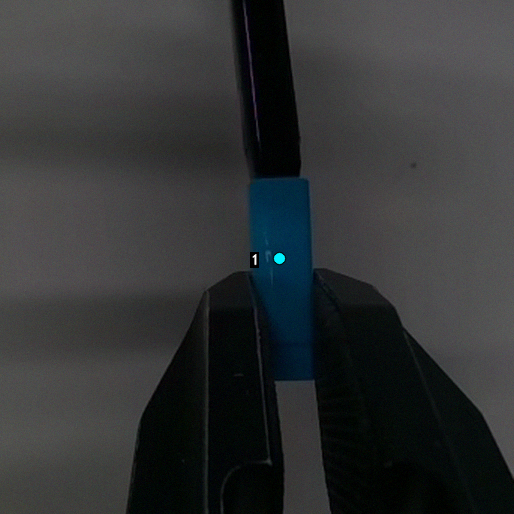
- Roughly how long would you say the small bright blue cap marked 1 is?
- approximately 1.3 inches
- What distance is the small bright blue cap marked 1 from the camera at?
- approximately 3.7 inches
